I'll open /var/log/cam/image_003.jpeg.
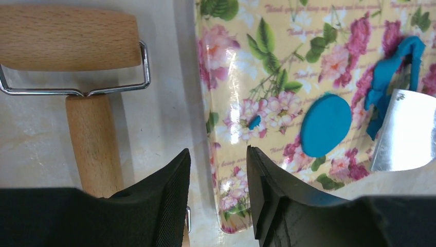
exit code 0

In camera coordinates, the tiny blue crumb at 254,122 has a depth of 19cm.
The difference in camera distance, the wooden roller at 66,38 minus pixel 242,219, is -12cm.
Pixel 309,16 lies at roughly 17cm from the camera.
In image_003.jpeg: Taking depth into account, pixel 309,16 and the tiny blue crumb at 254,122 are 9cm apart.
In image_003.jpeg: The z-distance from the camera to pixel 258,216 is 10cm.
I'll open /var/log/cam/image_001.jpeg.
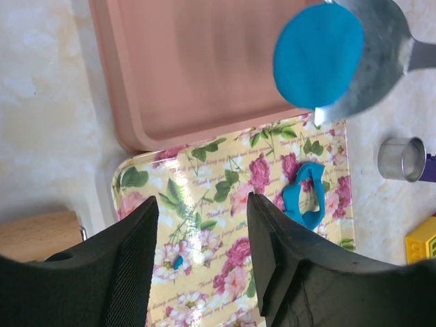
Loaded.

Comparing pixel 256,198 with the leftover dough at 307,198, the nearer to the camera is pixel 256,198.
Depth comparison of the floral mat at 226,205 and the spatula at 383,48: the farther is the floral mat.
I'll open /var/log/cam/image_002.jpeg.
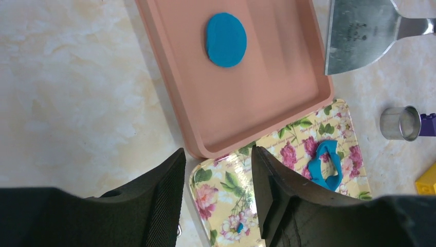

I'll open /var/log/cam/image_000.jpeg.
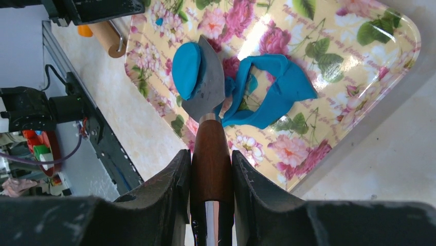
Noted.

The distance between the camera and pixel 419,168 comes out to 15cm.
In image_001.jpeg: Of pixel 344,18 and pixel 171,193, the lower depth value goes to pixel 344,18.
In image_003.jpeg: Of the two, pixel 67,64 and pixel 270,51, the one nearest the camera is pixel 67,64.
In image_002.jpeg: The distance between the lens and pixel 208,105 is 28cm.
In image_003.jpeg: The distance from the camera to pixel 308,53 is 18cm.
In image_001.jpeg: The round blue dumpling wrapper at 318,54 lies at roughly 20cm from the camera.
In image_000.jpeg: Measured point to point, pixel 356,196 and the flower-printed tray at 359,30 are 13cm apart.
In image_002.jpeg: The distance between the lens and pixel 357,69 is 41cm.
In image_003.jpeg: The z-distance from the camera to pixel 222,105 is 17cm.
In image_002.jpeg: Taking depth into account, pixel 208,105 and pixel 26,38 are 20cm apart.
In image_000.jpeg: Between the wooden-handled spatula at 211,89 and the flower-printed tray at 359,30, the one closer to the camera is the flower-printed tray.
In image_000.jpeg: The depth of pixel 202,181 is 11cm.
